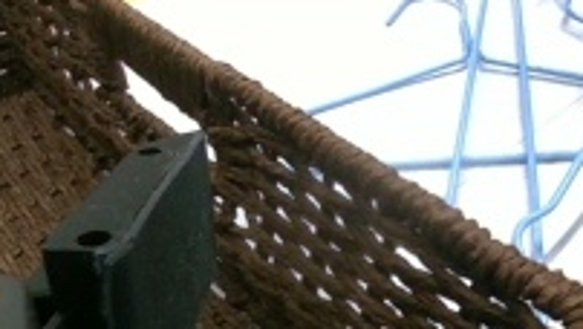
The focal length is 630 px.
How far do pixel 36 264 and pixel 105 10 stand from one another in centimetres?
12.0

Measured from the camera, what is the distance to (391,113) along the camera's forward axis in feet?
1.218

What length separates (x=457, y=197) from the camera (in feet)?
1.029

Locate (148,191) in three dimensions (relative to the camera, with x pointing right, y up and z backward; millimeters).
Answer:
(-20, -4, -91)

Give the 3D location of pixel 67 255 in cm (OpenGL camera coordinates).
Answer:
(-2.6, -1.1, -7.6)

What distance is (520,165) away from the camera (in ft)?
1.083

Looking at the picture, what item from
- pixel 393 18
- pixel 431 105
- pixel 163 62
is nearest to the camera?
pixel 163 62

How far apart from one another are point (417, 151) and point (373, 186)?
0.189 metres

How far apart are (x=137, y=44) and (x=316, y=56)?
19.4 centimetres

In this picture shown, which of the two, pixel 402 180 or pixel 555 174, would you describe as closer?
pixel 402 180

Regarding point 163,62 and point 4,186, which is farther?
point 4,186

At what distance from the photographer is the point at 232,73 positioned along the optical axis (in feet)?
0.678

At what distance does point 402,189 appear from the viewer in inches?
6.10

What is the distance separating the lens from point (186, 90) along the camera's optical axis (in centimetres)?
23.0

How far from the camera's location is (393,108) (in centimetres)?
37.5

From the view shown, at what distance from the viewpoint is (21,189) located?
33.6 cm

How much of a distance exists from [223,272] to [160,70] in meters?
0.090

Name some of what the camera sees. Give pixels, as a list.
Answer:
- hangers [526,102]
